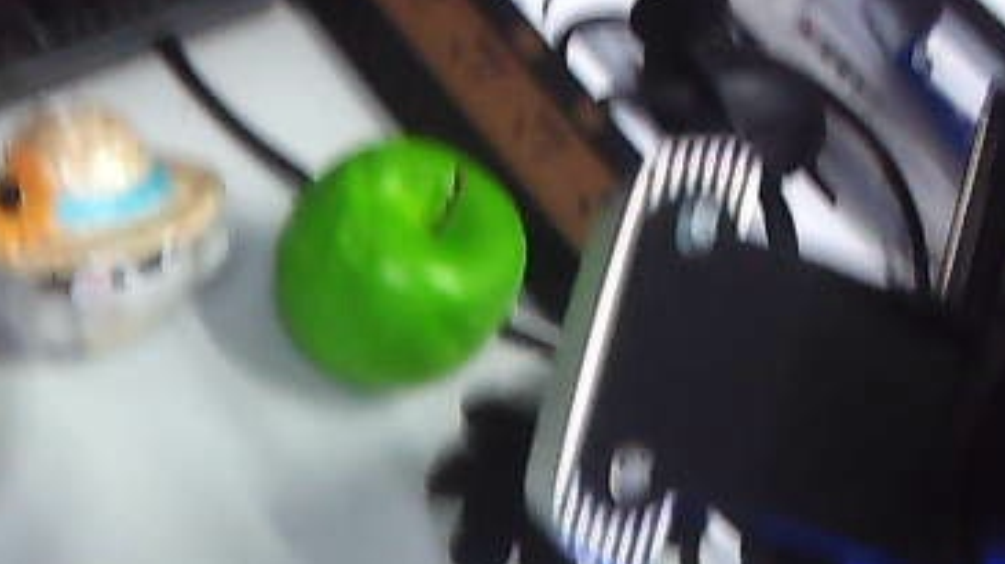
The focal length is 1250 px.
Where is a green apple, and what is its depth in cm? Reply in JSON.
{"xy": [400, 257], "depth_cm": 37.6}
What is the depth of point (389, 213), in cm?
38.1
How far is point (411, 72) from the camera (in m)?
0.496
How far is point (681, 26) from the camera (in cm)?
59.5
